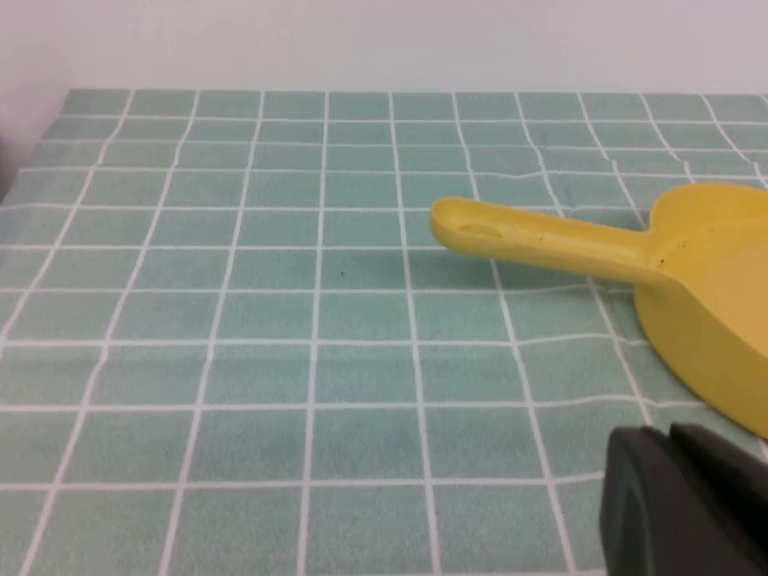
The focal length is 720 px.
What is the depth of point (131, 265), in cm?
41.5
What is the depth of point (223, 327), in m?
0.377
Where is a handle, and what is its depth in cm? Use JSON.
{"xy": [481, 228], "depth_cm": 33.5}
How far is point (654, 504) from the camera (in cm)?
8.6
